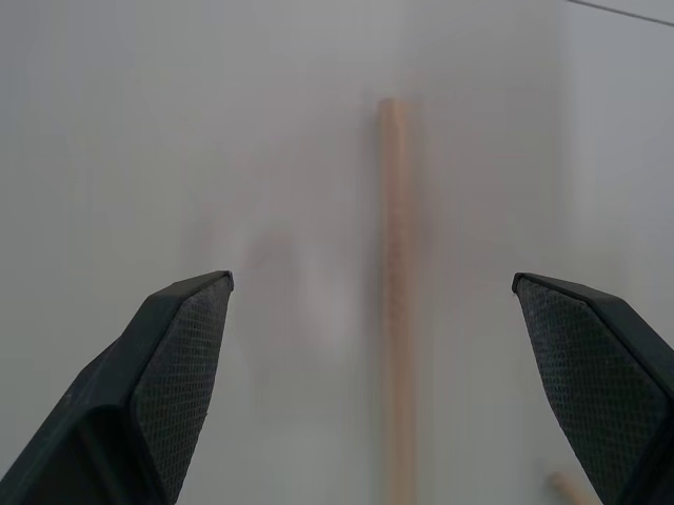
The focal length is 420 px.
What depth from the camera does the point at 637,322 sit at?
0.226 feet

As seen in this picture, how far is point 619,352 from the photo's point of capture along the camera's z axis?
6.5 centimetres

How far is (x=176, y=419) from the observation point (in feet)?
0.226

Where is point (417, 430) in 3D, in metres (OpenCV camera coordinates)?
(0.025, 0.055, 0.129)

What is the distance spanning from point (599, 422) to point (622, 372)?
11mm

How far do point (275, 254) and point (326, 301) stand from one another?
2.3cm

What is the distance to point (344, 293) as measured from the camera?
0.137 m

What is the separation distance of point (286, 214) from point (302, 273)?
0.020 meters

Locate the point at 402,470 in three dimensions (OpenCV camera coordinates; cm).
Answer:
(2.0, 6.7, 12.8)

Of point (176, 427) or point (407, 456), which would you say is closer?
point (176, 427)

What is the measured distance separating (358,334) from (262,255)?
4.1 cm

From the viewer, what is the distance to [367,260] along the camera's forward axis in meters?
0.138

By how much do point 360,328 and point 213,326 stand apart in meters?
0.057

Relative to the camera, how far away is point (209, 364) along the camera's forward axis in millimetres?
86

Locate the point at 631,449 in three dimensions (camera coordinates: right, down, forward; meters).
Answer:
(0.044, 0.029, 0.062)

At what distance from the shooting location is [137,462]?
0.199 feet

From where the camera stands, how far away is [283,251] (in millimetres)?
137

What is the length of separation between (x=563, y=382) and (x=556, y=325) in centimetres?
1.1

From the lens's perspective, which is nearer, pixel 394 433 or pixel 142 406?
pixel 142 406

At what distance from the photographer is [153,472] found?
0.202 feet

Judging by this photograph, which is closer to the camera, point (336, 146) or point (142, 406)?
point (142, 406)
